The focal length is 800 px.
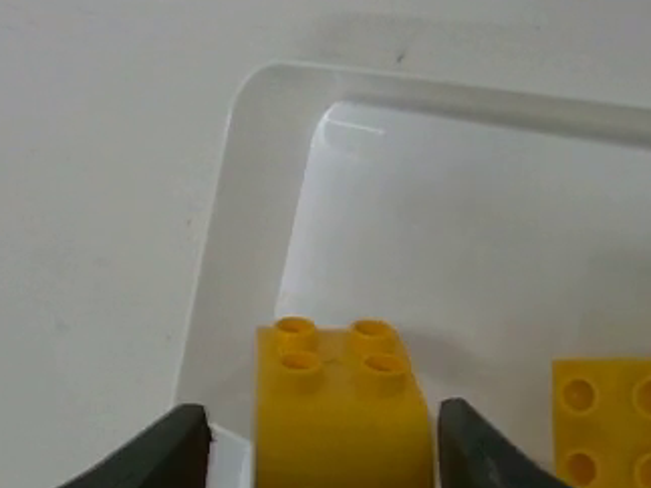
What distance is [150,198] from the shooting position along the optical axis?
0.30 metres

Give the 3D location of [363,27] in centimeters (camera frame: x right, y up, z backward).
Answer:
(1.2, 6.4, -24.4)

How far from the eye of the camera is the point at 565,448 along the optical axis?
0.17m

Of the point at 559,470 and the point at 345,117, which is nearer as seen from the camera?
the point at 559,470

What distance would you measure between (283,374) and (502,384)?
0.08 metres

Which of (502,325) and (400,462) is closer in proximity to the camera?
(400,462)

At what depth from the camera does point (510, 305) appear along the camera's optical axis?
0.20 metres

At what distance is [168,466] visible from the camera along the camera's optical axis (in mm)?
112

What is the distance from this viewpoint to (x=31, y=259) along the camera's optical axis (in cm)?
33.9

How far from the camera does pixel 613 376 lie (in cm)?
16.7

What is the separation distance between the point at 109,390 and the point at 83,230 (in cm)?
6.4

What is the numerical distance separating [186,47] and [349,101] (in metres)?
0.08

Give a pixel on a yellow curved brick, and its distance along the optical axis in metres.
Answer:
(343, 456), 0.135 metres

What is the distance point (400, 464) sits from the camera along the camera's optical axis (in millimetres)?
135

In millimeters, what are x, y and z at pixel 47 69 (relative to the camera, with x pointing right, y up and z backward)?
(-116, 72, -342)

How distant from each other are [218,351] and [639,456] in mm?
123

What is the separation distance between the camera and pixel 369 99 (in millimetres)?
236

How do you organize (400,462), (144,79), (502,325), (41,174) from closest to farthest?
(400,462) → (502,325) → (144,79) → (41,174)
